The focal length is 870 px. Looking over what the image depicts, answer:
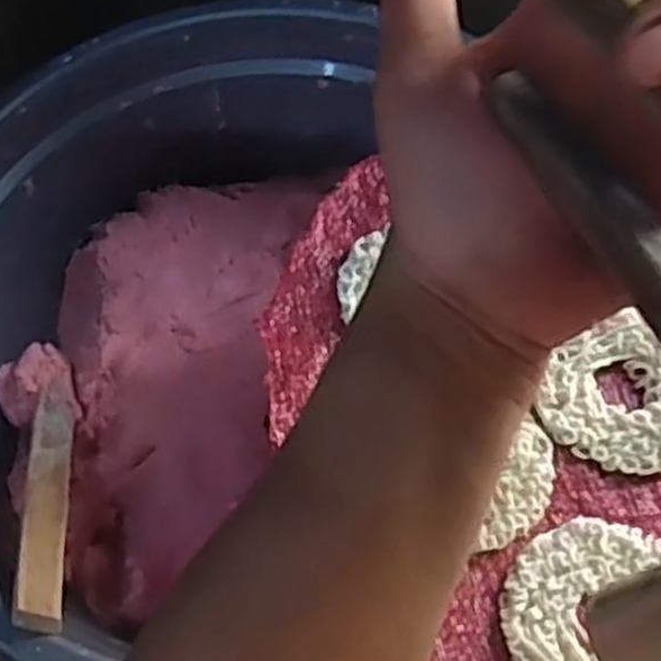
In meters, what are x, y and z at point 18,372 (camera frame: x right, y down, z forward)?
(-0.202, 0.027, 0.546)

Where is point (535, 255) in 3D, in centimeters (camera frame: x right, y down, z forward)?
(5.3, -2.0, 23.6)

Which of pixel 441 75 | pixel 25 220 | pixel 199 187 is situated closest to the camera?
pixel 441 75

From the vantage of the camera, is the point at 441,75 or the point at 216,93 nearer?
the point at 441,75

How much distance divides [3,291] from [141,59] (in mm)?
176

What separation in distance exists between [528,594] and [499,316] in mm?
170

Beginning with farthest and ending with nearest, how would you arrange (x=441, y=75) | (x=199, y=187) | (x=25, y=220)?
(x=199, y=187) > (x=25, y=220) > (x=441, y=75)

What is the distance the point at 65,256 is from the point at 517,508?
0.370 m

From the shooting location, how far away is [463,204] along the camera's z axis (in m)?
0.234

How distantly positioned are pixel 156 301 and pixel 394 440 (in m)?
0.371

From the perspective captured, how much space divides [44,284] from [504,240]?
0.432 meters

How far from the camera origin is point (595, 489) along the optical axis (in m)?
0.393

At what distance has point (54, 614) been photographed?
0.366 metres

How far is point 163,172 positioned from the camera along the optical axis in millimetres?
621

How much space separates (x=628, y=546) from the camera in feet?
1.228

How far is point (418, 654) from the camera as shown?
249 mm

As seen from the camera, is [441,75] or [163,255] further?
[163,255]

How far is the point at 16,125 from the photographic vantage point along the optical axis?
52.3cm

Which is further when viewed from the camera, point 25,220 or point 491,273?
point 25,220

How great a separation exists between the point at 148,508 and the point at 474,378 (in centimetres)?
33.5

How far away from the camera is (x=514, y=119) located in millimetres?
226

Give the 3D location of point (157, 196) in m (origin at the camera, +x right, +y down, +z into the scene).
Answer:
(-0.122, -0.095, 0.605)

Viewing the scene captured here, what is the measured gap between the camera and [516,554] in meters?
0.378
